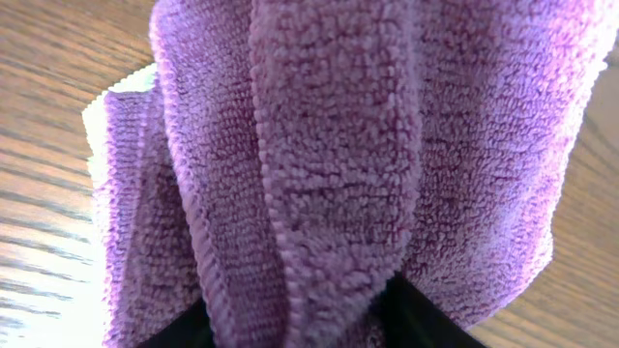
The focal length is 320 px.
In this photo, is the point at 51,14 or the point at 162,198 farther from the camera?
the point at 51,14

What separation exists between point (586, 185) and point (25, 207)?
1.211 ft

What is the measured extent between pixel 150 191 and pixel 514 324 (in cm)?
27.4

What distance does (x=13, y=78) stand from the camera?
5.25 inches

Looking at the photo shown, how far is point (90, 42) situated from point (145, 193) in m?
0.103

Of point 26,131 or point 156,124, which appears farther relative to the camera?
point 26,131

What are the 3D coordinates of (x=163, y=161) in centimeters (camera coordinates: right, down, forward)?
(-4.0, -0.3, 8.4)

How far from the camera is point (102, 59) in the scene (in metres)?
0.142

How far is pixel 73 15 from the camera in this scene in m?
0.138

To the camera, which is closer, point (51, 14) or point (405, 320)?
point (405, 320)

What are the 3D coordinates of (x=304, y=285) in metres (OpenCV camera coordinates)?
(-0.002, 0.024, 0.068)

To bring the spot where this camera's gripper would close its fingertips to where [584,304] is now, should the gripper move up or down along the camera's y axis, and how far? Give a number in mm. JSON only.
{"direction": "down", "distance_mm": 76}

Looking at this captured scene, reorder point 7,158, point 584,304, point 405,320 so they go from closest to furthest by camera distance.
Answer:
1. point 405,320
2. point 7,158
3. point 584,304

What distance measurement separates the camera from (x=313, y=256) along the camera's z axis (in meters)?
0.069

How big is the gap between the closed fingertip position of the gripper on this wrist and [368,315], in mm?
26

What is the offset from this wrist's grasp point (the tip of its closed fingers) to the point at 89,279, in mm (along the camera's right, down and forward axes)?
(-104, 16, 51)

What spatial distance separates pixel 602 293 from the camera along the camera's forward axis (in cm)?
26.8

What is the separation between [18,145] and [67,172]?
2.1 centimetres

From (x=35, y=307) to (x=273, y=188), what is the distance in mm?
148

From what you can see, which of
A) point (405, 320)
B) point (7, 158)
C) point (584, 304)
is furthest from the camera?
point (584, 304)

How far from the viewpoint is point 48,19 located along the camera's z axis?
0.136 metres

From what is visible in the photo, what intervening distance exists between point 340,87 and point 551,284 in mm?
279

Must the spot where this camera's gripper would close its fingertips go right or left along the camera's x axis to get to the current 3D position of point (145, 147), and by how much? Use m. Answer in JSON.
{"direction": "left", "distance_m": 0.044}

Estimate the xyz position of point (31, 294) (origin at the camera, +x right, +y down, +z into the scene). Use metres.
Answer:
(-0.126, 0.054, 0.140)

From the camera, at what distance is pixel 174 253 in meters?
0.082

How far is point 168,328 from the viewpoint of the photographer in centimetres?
6.0

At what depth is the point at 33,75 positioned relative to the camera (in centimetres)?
13.5
